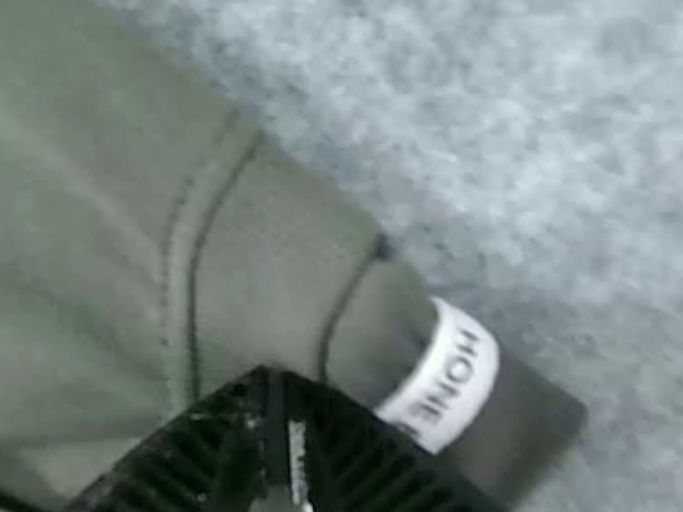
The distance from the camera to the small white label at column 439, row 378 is 11 centimetres.
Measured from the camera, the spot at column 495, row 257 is 12 centimetres away.
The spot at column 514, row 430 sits 12 centimetres from the camera.
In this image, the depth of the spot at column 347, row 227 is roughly 11 centimetres.
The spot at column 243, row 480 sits 11 centimetres from the camera.
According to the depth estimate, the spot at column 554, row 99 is 11 centimetres from the camera.
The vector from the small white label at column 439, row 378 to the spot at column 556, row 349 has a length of 2 centimetres.
